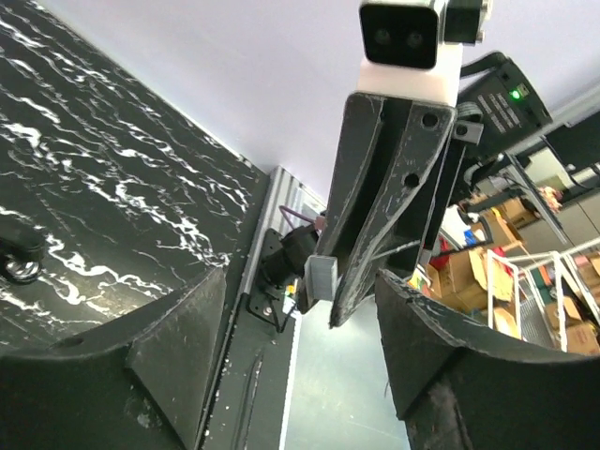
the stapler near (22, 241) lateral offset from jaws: 32.4cm to the left.
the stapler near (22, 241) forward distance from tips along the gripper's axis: 17.7cm.
